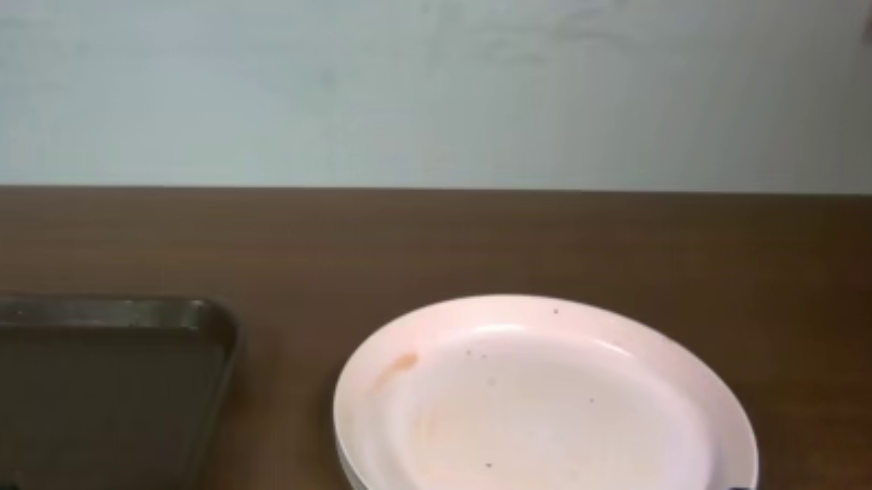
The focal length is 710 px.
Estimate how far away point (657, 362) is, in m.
0.348
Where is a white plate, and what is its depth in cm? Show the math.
Location: (550, 441)
Edge pixels: (337, 397), (756, 480)
Size in the image = √((756 − 337)² + (480 − 397)²) = 427 px
True size ≈ 17.5 cm
Depth = focal length × true size ÷ size in the image = 710 × 17.5 ÷ 427 = 29.1 cm
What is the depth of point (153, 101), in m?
0.604
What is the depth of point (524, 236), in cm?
50.5
